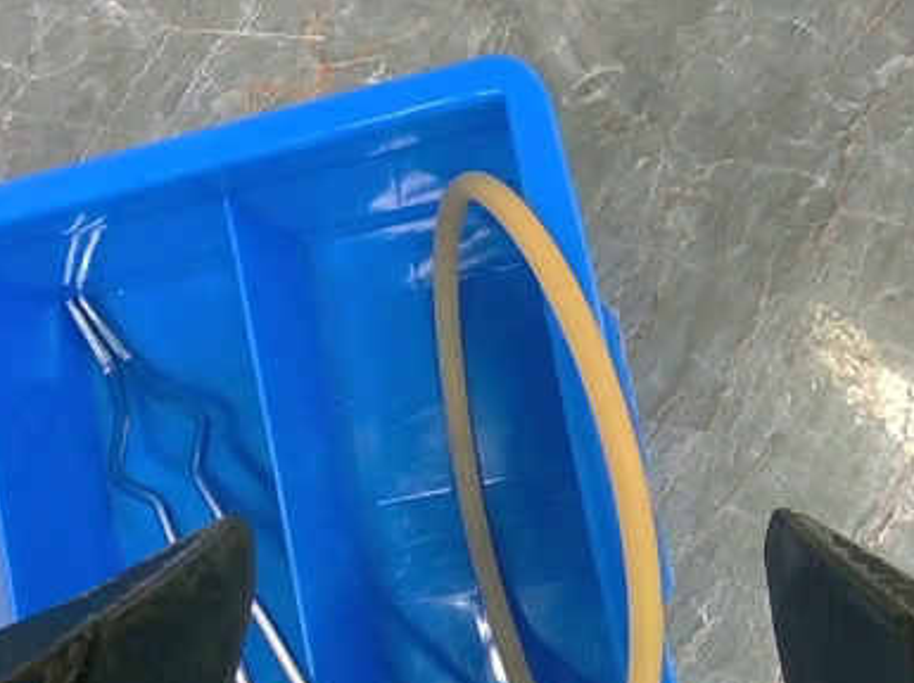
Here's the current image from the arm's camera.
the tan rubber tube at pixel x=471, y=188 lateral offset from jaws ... Left by 0.010 metres.
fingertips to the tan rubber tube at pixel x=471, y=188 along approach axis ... 0.109 metres.
